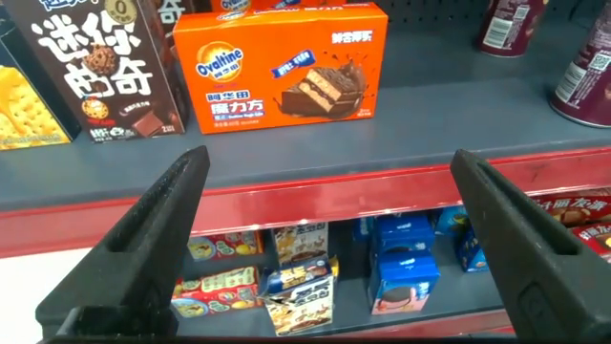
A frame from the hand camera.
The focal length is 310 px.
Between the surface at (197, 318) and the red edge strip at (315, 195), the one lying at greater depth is the surface at (197, 318).
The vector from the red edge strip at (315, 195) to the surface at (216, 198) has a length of 3 inches.
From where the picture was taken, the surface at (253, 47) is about 10 inches away.
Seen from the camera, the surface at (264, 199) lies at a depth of 11 inches.
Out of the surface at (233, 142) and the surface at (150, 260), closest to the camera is the surface at (150, 260).
